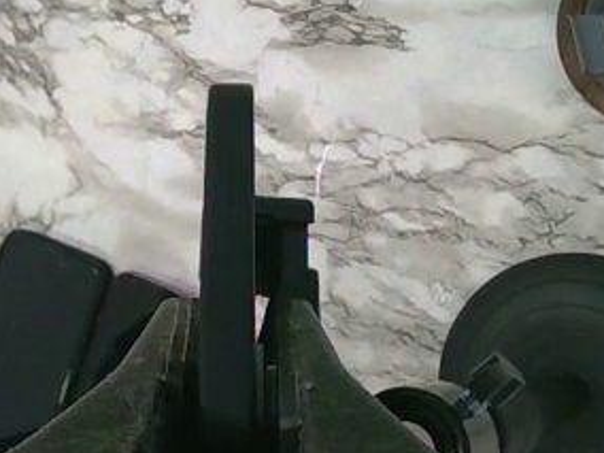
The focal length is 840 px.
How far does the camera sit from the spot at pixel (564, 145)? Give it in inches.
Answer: 14.4
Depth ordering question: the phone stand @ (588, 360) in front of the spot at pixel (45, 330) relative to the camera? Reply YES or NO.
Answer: YES.
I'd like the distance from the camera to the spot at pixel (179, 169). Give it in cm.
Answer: 43.5
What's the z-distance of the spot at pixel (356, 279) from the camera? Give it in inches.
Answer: 15.4
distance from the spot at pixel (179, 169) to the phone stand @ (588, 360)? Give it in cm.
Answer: 22.0
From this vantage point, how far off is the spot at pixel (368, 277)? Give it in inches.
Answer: 15.4
